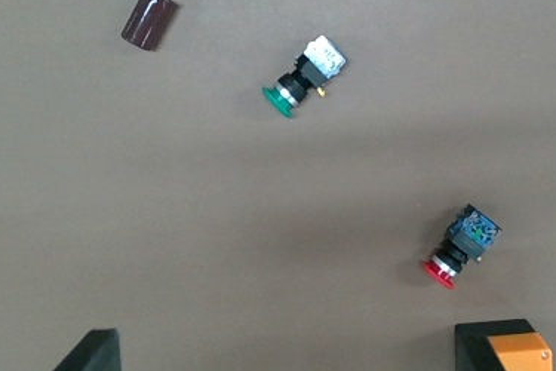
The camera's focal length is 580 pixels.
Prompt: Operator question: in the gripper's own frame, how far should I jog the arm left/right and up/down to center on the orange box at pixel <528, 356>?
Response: right by 7.7 inches, down by 7.2 inches

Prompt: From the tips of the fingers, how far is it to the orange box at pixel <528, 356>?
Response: 17.0 inches

